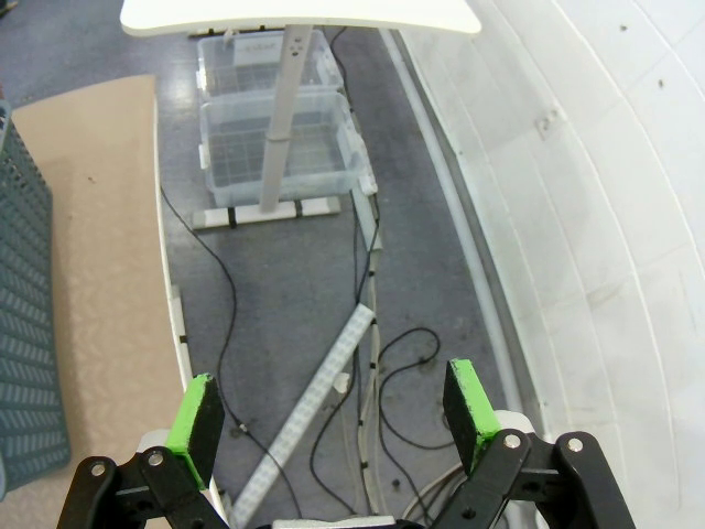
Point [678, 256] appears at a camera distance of 720 mm.
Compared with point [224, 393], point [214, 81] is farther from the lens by 305 mm.
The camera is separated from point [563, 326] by 1126 mm.
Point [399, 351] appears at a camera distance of 1280 mm.
